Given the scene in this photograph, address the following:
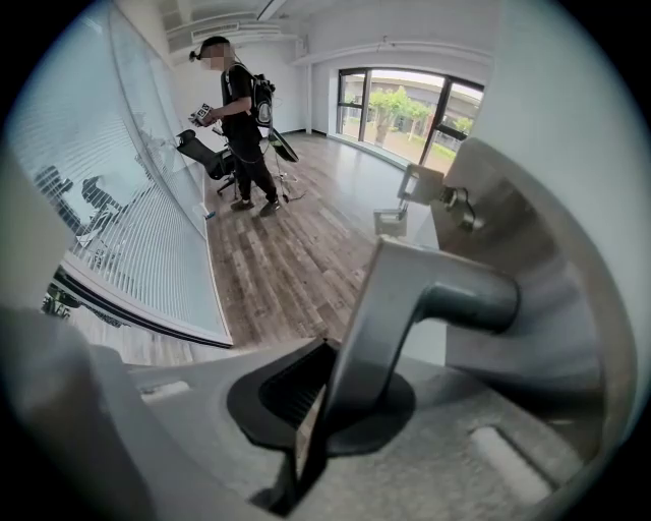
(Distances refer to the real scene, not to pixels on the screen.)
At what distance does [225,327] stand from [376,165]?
3061mm

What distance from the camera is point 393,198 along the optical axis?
1815 mm

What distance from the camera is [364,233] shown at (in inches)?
57.52

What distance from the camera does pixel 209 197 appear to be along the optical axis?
5.855ft

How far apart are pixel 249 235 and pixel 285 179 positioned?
1.11 meters

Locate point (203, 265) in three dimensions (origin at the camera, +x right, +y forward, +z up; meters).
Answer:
(-1.020, 1.058, -0.031)

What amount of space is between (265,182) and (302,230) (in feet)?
2.08

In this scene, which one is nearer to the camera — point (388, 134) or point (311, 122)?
point (388, 134)

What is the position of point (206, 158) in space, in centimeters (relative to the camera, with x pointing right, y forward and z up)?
(-149.1, 138.0, 126.4)

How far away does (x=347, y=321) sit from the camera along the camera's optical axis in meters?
1.01

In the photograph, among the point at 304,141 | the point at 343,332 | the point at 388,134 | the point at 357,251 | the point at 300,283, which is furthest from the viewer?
the point at 304,141

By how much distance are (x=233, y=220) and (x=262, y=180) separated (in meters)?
0.55

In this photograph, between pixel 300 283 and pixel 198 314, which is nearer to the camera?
pixel 198 314

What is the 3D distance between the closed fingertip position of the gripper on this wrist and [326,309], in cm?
98.0

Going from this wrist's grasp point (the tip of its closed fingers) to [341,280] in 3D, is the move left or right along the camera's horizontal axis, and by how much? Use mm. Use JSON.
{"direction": "right", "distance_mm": 104}

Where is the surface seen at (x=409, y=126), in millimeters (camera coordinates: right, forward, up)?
(1435, 2029, 2398)

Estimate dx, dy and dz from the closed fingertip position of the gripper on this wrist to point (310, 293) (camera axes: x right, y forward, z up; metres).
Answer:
(-0.124, 0.998, -0.183)

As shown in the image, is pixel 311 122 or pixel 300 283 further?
pixel 311 122

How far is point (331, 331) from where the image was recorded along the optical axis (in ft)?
3.17

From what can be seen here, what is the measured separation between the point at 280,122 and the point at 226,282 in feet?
14.34

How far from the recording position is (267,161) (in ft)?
7.99

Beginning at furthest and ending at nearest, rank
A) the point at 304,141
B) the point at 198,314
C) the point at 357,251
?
the point at 304,141 → the point at 357,251 → the point at 198,314

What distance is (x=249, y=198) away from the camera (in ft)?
5.39

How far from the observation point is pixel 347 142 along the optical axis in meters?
3.01

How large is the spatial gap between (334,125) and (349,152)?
4.415ft

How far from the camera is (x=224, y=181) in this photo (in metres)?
2.04

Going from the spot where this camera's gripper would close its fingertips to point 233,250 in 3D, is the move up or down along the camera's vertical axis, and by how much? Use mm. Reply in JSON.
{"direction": "up", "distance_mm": 149}
